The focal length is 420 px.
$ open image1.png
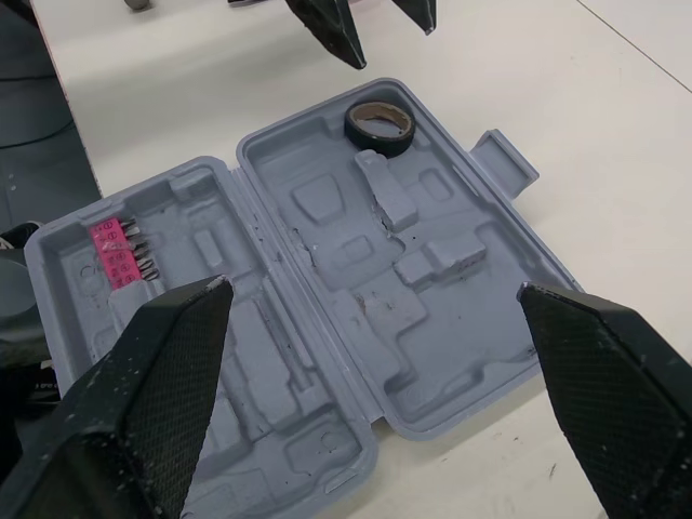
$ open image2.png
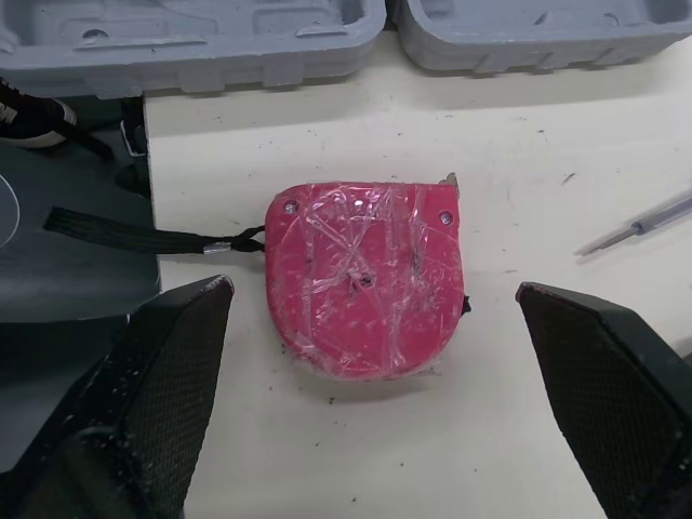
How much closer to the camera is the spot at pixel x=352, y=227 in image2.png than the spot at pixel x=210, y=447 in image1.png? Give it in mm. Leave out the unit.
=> 72
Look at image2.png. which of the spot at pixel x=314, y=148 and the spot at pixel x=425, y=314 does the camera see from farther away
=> spot at pixel x=314, y=148
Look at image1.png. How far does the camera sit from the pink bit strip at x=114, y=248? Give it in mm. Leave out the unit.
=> 231
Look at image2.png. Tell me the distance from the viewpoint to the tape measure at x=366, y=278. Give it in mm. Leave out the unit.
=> 115
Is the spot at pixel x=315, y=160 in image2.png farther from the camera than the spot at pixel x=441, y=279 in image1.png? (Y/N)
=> N.
